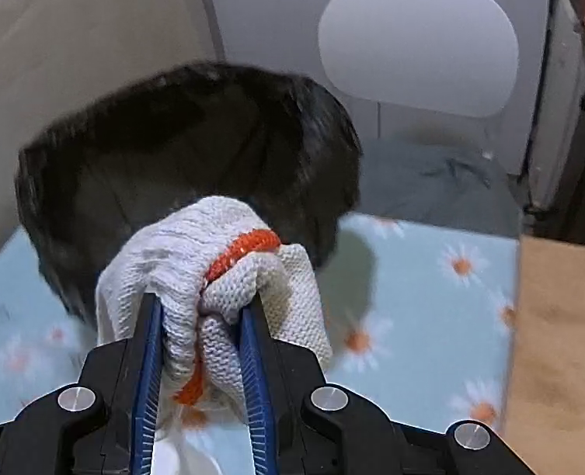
**Question:** distance camera pixel 520,213
In inches, please.
**Answer:** 34.6 inches

**Question:** Depth estimate for pixel 41,370, please. In inches, please.
**Answer:** 16.5 inches

**Question:** Camera distance of pixel 565,94? In inches, please.
**Answer:** 41.7 inches

**Question:** Please report the distance between the lens and pixel 210,270. In inches, please.
**Answer:** 4.5 inches

